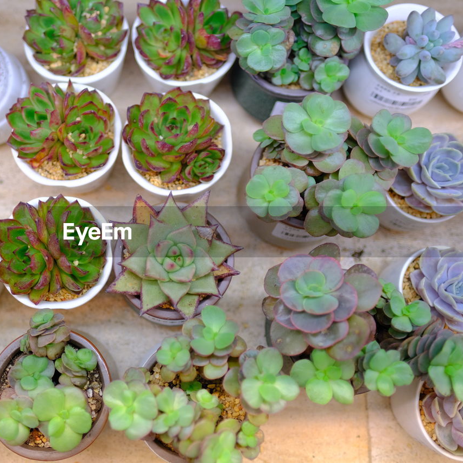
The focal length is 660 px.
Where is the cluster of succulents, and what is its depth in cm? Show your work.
Location: (42, 389)
Edge pixels: (51, 446), (57, 314)
Size in the image = sqrt((57 - 51)^2 + (446 - 314)^2) = 132 px
Physical size: about 7.9 cm
Distance = focal length * physical size / size in the image = 660 * 7.9 / 132 = 39.5 cm
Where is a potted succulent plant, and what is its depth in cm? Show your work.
Location: (326, 170)
Edge pixels: (244, 210), (424, 128)
Size in the image = sqrt((424 - 244)^2 + (210 - 128)^2) = 198 px
Physical size: about 12.1 cm
Distance = focal length * physical size / size in the image = 660 * 12.1 / 198 = 40.3 cm
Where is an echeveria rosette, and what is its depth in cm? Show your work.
Location: (172, 255)
Edge pixels: (145, 312), (207, 192)
Size in the image = sqrt((207 - 145)^2 + (312 - 192)^2) = 135 px
Physical size: about 8.4 cm
Distance = focal length * physical size / size in the image = 660 * 8.4 / 135 = 41.1 cm
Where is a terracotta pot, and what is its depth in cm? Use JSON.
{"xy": [38, 450], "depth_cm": 40.6}
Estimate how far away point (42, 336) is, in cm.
40.6
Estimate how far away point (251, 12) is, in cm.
44.8
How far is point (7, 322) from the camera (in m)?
0.50
